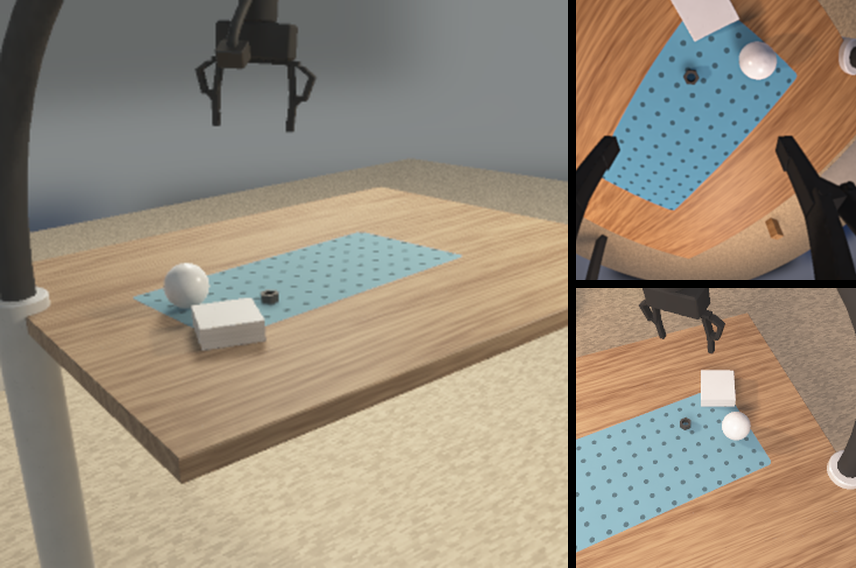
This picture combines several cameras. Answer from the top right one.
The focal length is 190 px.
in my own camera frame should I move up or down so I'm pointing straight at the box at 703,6 Up
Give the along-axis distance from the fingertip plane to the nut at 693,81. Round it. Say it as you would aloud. Twenty-four centimetres
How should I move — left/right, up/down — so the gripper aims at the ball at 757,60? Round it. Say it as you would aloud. Right by eight centimetres and up by one centimetre
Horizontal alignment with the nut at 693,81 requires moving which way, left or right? Left
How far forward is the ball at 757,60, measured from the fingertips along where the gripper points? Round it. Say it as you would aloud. Twenty centimetres
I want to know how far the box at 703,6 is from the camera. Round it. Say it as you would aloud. Twenty-seven centimetres
